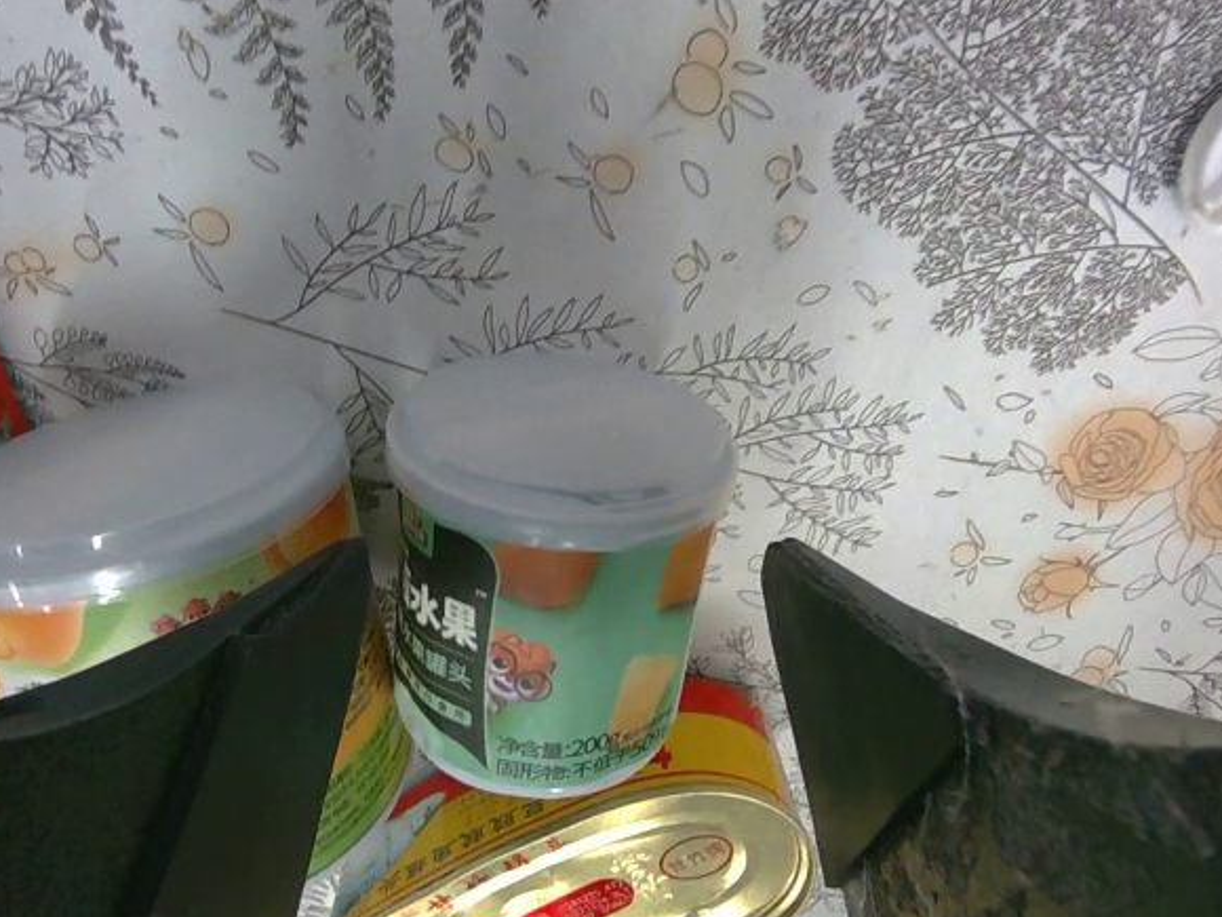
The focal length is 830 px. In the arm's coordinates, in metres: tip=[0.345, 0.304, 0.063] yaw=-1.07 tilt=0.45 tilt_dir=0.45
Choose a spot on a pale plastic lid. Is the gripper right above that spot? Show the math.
Pale plastic lid: pixel (546, 452)
Spot straight below the gripper: (566, 544)
Offset right in the image ≈ -0.003 m
Offset up in the image ≈ 0.017 m
Image right, in the arm's axes = (cos(yaw), sin(yaw)) = (cos(-1.07), sin(-1.07)) = (0.480, -0.877)
Image up, in the arm's axes = (-sin(yaw), cos(yaw)) = (0.877, 0.480)
Move = offset right × image right + offset up × image up = -0.003 × (0.480, -0.877) + 0.017 × (0.877, 0.480) = (0.013, 0.011) m
Goal = tip + move = (0.345, 0.304) + (0.013, 0.011) = (0.358, 0.315) m
Distance to move = √(0.013² + 0.011²) = 0.017 m
Lined up (within 0.02 m)? 0.017 < 0.02, so yes
